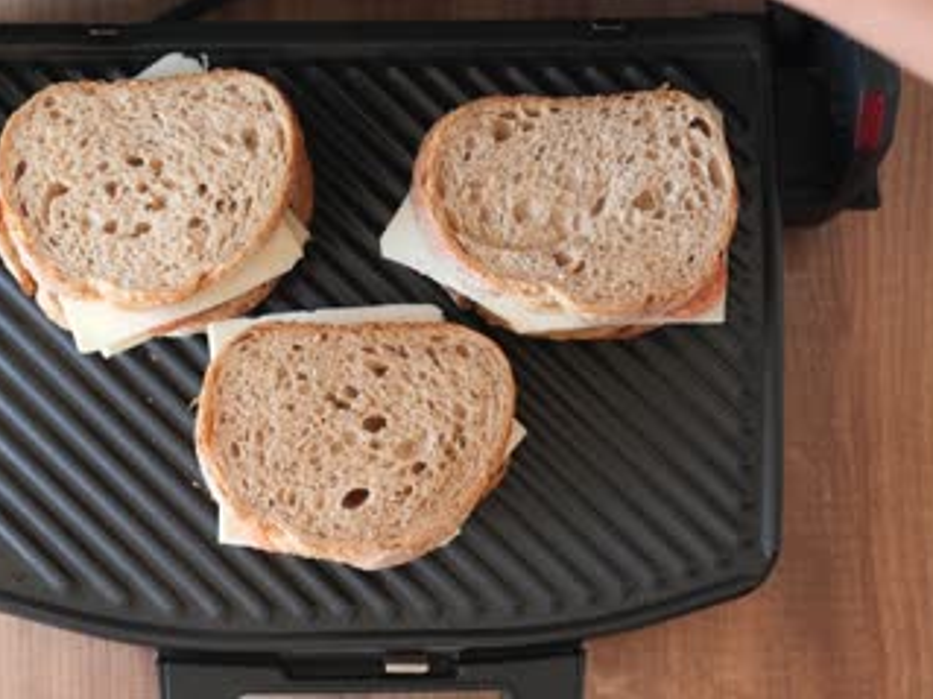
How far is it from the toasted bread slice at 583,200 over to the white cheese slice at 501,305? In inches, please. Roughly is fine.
2 inches
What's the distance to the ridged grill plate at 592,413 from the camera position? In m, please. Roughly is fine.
1.09 meters
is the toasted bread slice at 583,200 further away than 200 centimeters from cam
no
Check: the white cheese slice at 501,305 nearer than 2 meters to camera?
yes
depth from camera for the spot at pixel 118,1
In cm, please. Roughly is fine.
116 centimeters
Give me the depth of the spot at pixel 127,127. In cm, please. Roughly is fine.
109 centimeters
